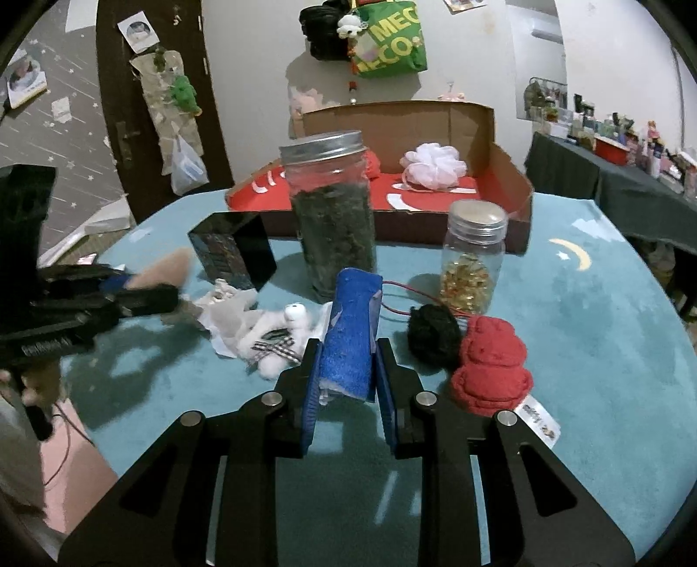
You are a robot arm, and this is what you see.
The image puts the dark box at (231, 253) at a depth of 212 mm.
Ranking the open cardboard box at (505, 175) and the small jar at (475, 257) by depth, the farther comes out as the open cardboard box.
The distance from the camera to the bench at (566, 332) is 147 mm.
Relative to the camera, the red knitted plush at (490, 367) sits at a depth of 117 mm.
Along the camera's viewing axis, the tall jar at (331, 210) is 160 mm out.
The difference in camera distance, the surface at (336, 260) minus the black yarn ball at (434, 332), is 43 mm.
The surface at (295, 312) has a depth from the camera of 183 mm.
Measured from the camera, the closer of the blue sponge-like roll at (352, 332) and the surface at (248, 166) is the blue sponge-like roll at (352, 332).
